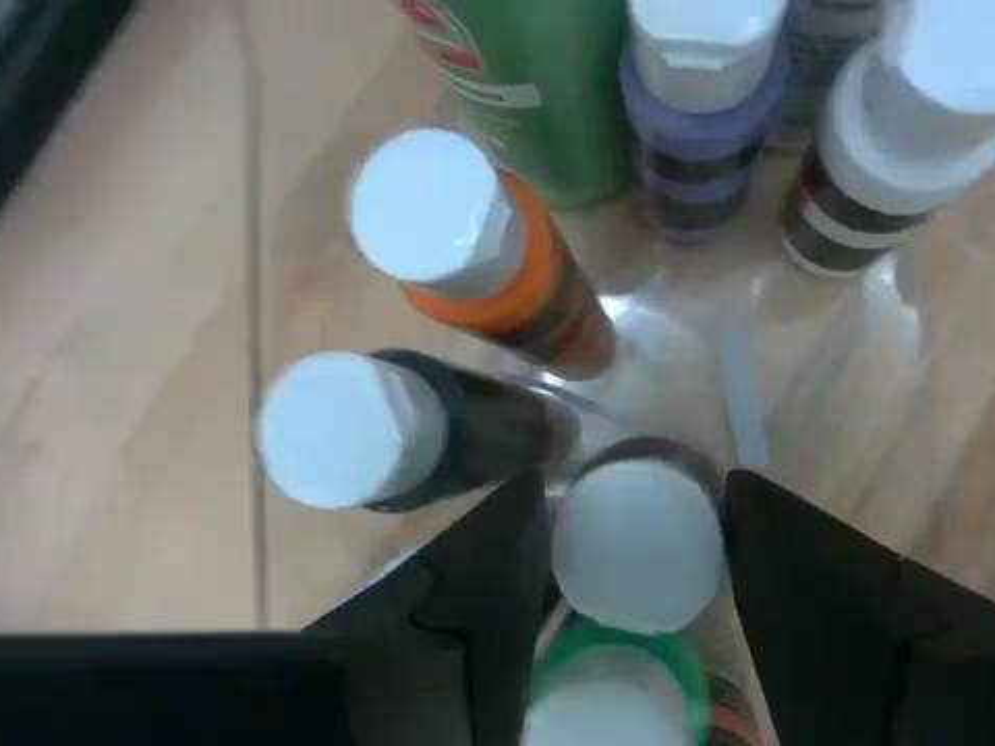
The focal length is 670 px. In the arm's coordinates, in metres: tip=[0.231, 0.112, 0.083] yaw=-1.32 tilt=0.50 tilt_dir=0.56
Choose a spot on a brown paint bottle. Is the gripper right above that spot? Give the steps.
Brown paint bottle: at (455, 235)
Spot straight below the gripper: (648, 496)
Offset right in the picture ~ -0.031 m
Offset up in the picture ~ 0.043 m
Picture right, in the arm's axes = (cos(yaw), sin(yaw)) = (cos(-1.32), sin(-1.32)) = (0.248, -0.969)
Picture up, in the arm's axes = (-sin(yaw), cos(yaw)) = (0.969, 0.248)
Move = offset right * picture right + offset up * picture up = -0.031 * (0.248, -0.969) + 0.043 * (0.969, 0.248) = (0.034, 0.041) m
Goal = tip + move = (0.231, 0.112) + (0.034, 0.041) = (0.265, 0.153) m
Distance to move = sqrt(0.034**2 + 0.041**2) = 0.053 m
Lined up (within 0.02 m)? 0.053 >= 0.02, so no
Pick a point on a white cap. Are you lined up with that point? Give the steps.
White cap: at (355, 421)
Spot straight below the gripper: (648, 496)
Offset right in the picture ~ -0.048 m
Offset up in the picture ~ 0.012 m
Picture right, in the arm's axes = (cos(yaw), sin(yaw)) = (cos(-1.32), sin(-1.32)) = (0.248, -0.969)
Picture up, in the arm's axes = (-sin(yaw), cos(yaw)) = (0.969, 0.248)
Move = offset right * picture right + offset up * picture up = -0.048 * (0.248, -0.969) + 0.012 * (0.969, 0.248) = (0.000, 0.049) m
Goal = tip + move = (0.231, 0.112) + (0.000, 0.049) = (0.231, 0.161) m
Distance to move = sqrt(0.000**2 + 0.049**2) = 0.049 m
Lined up (within 0.02 m)? 0.049 >= 0.02, so no
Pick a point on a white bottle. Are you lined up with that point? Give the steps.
White bottle: at (971, 59)
Spot straight below the gripper: (648, 496)
Offset right in the picture ~ 0.051 m
Offset up in the picture ~ 0.067 m
Picture right, in the arm's axes = (cos(yaw), sin(yaw)) = (cos(-1.32), sin(-1.32)) = (0.248, -0.969)
Picture up, in the arm's axes = (-sin(yaw), cos(yaw)) = (0.969, 0.248)
Move = offset right * picture right + offset up * picture up = 0.051 * (0.248, -0.969) + 0.067 * (0.969, 0.248) = (0.078, -0.033) m
Goal = tip + move = (0.231, 0.112) + (0.078, -0.033) = (0.309, 0.079) m
Distance to move = sqrt(0.078**2 + (-0.033)**2) = 0.085 m
Lined up (within 0.02 m)? 0.085 >= 0.02, so no
